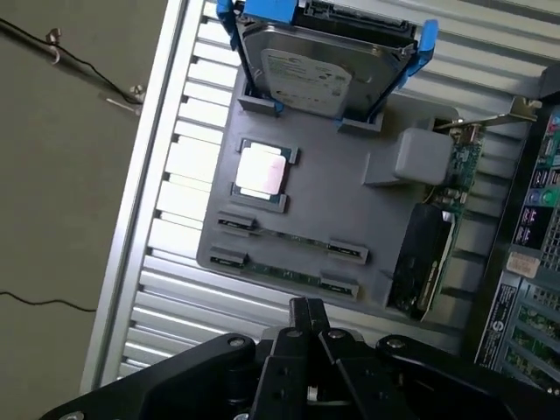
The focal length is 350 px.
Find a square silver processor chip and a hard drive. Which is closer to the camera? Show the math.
Square silver processor chip: at (261, 171), depth: about 32.2 cm
Hard drive: at (306, 73), depth: about 23.5 cm
Depths: 23.5 < 32.2
Closer to the camera: hard drive
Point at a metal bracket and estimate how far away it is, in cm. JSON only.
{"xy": [520, 110], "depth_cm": 20.9}
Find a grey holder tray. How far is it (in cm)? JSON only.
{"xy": [350, 211], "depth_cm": 33.3}
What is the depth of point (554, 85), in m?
0.30
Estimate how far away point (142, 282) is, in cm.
35.4
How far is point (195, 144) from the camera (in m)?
0.35
